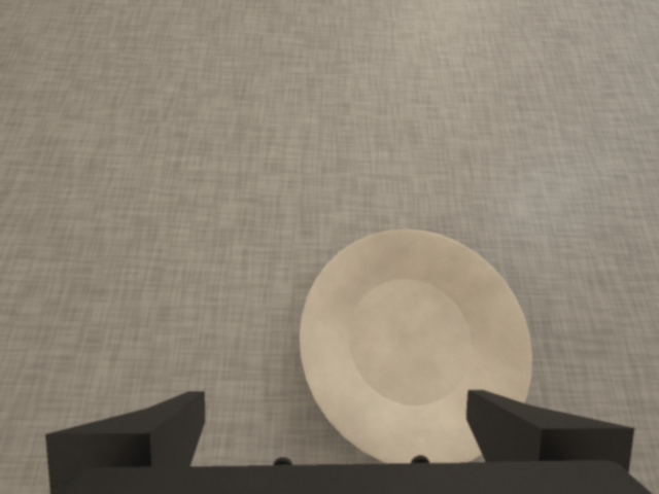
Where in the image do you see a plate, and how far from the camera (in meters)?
(411, 344), 0.264 meters

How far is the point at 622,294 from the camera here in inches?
11.39

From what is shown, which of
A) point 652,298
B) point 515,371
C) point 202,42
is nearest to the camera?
point 515,371

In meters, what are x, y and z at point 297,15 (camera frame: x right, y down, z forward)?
(-0.036, -0.253, 0.389)

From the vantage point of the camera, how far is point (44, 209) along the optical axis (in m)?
0.295

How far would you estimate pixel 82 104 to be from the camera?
335 millimetres

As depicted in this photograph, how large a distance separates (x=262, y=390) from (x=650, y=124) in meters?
0.443

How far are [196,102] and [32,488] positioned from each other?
320 millimetres

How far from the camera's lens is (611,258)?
11.82 inches

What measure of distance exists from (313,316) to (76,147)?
263 mm

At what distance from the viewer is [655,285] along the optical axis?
0.293 metres

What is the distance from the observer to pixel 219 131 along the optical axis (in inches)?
13.01

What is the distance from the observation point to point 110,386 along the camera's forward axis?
0.249m

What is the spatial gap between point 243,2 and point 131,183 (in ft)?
0.802

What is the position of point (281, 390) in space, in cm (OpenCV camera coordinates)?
(-3.4, 10.2, 25.3)

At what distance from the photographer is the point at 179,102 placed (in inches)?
13.41

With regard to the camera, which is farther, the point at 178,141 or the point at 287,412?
the point at 178,141

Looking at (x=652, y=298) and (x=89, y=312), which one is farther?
(x=652, y=298)
